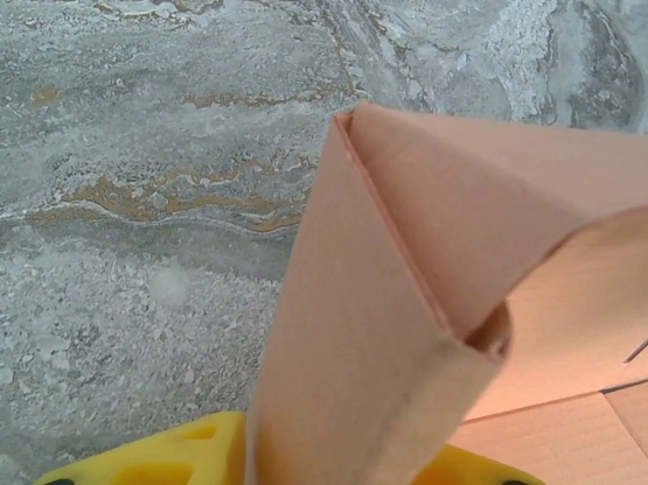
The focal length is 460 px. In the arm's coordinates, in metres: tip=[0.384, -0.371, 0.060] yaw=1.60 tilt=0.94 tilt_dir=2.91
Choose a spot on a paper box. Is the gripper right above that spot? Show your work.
Paper box: pixel (467, 280)
Where the gripper would land: (286, 436)
Error right in the image ≈ -0.005 m, ignoring height (the point only appears right of the landing spot because of the viewpoint)
Error up in the image ≈ 0.008 m
Image right, in the arm's axes = (cos(yaw), sin(yaw)) = (cos(1.60), sin(1.60)) = (-0.029, 1.000)
Image up, in the arm's axes = (-sin(yaw), cos(yaw)) = (-1.000, -0.029)
Move = error right * image right + error up * image up = -0.005 * (-0.029, 1.000) + 0.008 * (-1.000, -0.029) = (-0.008, -0.005) m
Goal = tip + move = (0.384, -0.371) + (-0.008, -0.005) = (0.376, -0.376) m
Distance to move = sqrt((-0.008)^2 + (-0.005)^2) = 0.009 m
Lined up (within 0.02 m)? 0.009 < 0.02, so yes
